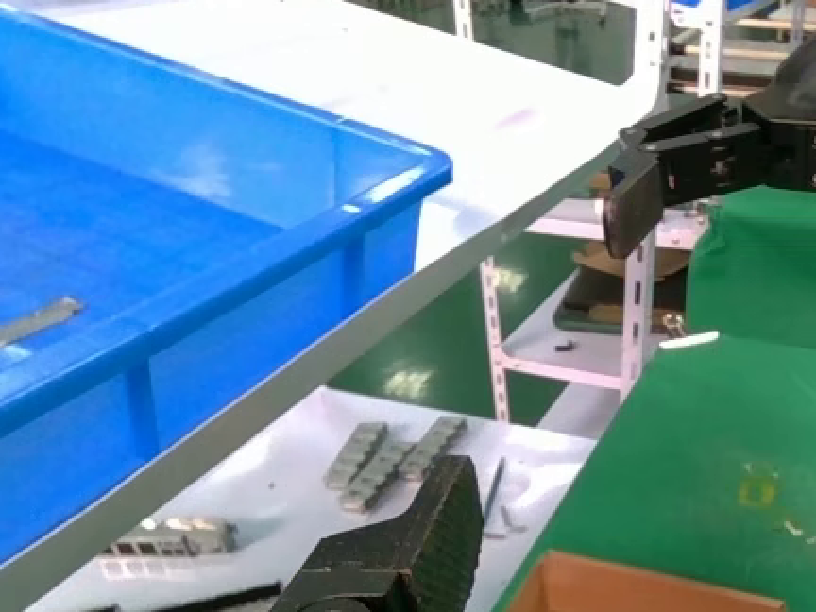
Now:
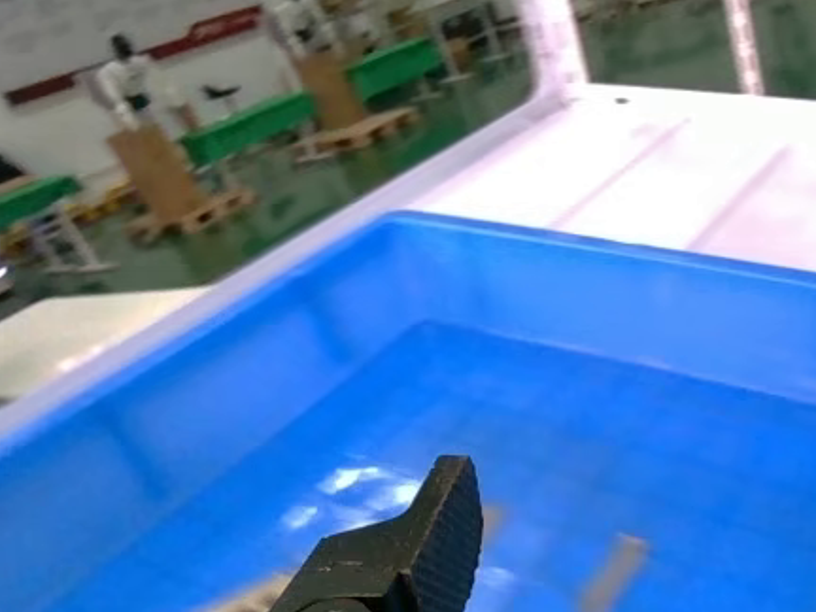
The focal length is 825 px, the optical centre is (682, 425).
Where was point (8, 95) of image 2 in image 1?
out of view
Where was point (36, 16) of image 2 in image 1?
out of view
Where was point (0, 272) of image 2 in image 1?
out of view
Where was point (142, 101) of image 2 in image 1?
out of view
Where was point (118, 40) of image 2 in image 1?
out of view
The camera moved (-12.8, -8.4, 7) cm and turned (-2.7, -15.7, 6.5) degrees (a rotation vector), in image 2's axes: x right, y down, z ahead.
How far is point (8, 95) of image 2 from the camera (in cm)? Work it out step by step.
In image 1: out of view, so can't triangulate
Depth ≈ 441.3 cm
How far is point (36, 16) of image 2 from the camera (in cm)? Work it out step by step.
In image 1: out of view, so can't triangulate
Depth ≈ 443.9 cm
